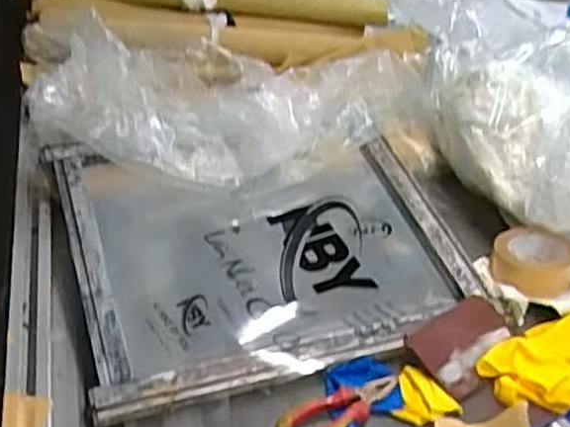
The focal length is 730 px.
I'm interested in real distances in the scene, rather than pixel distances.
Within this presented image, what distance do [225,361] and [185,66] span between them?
533mm

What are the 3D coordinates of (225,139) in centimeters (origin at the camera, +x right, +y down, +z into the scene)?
(-8.9, -10.9, 108.3)

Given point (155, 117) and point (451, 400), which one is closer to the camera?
point (451, 400)

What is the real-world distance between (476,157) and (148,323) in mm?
537

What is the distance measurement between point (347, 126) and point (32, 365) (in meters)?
0.580

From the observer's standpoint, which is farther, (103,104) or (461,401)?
(103,104)

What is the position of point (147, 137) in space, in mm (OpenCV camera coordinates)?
(-191, -105, 1014)

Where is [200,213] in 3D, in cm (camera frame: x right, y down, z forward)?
(-12.1, -0.1, 104.4)

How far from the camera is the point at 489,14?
158.3 cm

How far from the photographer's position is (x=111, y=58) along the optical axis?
1160 mm

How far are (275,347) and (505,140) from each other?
44.7 centimetres

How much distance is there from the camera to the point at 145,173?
3.375 ft

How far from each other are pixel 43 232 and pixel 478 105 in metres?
0.649

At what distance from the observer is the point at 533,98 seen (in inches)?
41.19

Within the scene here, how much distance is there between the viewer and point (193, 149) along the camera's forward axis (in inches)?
41.88

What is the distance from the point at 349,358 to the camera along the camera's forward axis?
0.883 meters

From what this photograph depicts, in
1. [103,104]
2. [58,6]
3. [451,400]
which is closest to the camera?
[451,400]

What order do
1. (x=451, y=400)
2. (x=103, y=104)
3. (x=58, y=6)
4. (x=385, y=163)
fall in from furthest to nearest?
(x=58, y=6) → (x=385, y=163) → (x=103, y=104) → (x=451, y=400)

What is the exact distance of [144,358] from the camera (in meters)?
0.869

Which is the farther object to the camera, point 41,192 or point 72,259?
point 41,192

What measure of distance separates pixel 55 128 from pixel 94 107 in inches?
2.91

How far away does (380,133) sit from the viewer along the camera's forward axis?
1.167 metres

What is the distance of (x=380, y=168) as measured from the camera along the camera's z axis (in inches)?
43.82
